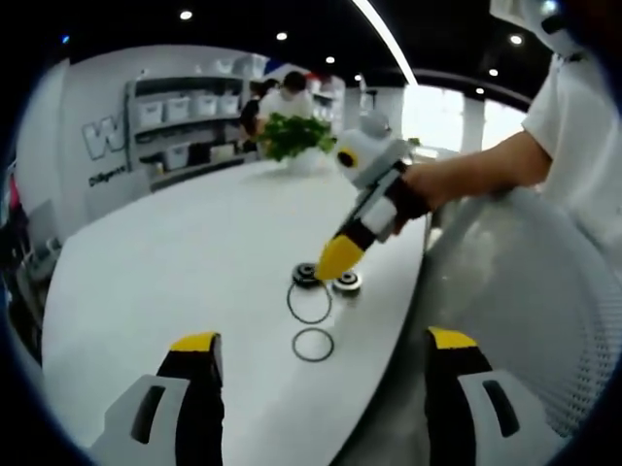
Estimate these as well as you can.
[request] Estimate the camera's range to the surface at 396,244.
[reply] 0.386m
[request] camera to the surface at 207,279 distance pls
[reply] 0.289m
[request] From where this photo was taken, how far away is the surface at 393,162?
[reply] 0.199m
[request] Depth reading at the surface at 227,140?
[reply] 2.548m
